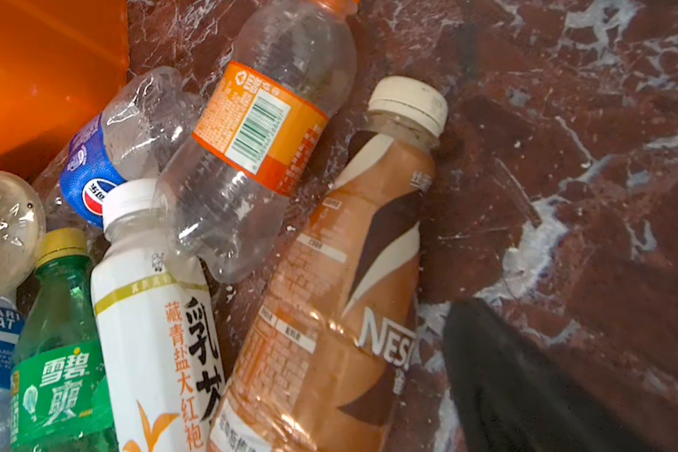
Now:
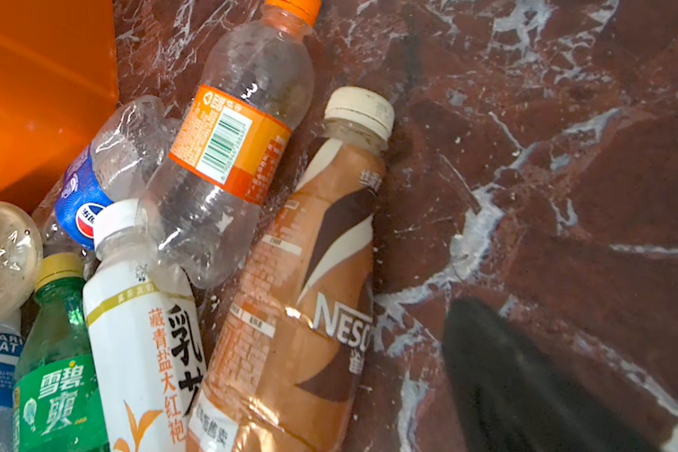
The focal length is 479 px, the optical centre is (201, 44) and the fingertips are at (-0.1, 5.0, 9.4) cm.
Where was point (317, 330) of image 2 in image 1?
[362, 348]
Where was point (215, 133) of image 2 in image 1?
[247, 117]
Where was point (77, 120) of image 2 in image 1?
[86, 87]
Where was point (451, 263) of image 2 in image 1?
[503, 278]
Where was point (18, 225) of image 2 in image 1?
[20, 198]
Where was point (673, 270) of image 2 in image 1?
out of view
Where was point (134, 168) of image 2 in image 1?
[150, 145]
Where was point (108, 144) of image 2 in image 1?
[120, 116]
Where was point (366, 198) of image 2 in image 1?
[416, 202]
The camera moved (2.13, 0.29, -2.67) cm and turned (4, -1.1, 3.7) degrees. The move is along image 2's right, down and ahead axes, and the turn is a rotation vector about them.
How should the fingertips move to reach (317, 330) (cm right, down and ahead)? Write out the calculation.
Match in image 1: (362, 348)
Lens distortion: small
Without the rotation = (362, 348) rotated by (-4, 1.1, -3.7) degrees = (402, 387)
Shift in x = 402 - 317 = 85 px
Pixels from centre = 402 - 201 = 201 px
Depth = (focal length * move right - pixels from centre * move ahead) / shift = (479 * 2.13 - 201 * (-2.67)) / 85 = (1020.27 - (-536.67)) / 85 = 1556.94 / 85 = 18.3 cm
Right of the camera: about 4.5 cm
Down from the camera: about 10.2 cm
Offset = (right, down, depth) - fingertips = (4.5, 10.2, 18.3) - (-0.1, 5.0, 9.4) = (4.6, 5.2, 8.9) cm
Is that point where the fingertips would close? no
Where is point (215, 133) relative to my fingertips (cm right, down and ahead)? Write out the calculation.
Match in image 1: (247, 117)
Lens distortion: small
Without the rotation = (247, 117) rotated by (-4, 1.1, -3.7) degrees = (263, 148)
Shift in x = 263 - 215 = 48 px
Pixels from centre = 263 - 201 = 62 px
Depth = (focal length * move right - pixels from centre * move ahead) / shift = (479 * 2.13 - 62 * (-2.67)) / 48 = (1020.27 - (-165.54)) / 48 = 1185.81 / 48 = 24.7 cm
Right of the camera: about 0.7 cm
Down from the camera: about 4.3 cm
Offset = (right, down, depth) - fingertips = (0.7, 4.3, 24.7) - (-0.1, 5.0, 9.4) = (0.8, -0.7, 15.3) cm
Is that point where the fingertips would close? no
